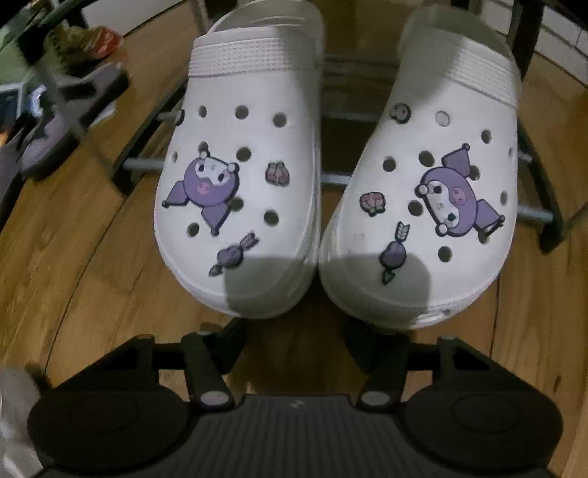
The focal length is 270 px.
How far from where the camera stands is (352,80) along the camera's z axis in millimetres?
268

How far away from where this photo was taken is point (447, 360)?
69mm

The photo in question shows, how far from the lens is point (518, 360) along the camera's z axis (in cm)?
12.9

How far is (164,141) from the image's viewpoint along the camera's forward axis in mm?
242

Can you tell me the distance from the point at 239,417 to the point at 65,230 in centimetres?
27.2

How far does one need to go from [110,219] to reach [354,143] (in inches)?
8.77

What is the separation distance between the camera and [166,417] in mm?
46

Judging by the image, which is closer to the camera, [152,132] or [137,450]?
[137,450]

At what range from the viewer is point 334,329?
15.4 cm

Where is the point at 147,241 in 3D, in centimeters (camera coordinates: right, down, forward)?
(-11.3, -0.7, 19.0)

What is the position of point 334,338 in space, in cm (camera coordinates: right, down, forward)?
(2.2, 5.0, 15.2)

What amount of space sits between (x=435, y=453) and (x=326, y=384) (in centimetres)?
11.0

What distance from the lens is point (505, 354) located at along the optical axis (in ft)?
0.44

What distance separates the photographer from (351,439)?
0.142 ft

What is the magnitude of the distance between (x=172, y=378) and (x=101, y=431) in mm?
104

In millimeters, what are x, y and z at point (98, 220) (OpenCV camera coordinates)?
(-180, -28, 205)

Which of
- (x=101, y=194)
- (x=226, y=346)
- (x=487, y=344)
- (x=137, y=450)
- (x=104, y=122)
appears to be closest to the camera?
(x=137, y=450)

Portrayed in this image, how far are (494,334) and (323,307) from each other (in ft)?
0.39

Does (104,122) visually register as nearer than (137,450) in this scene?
No

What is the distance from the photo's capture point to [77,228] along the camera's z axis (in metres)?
0.20

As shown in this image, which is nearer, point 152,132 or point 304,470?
point 304,470

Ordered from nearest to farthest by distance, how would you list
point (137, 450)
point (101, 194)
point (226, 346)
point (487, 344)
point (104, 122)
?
point (137, 450) < point (226, 346) < point (487, 344) < point (101, 194) < point (104, 122)
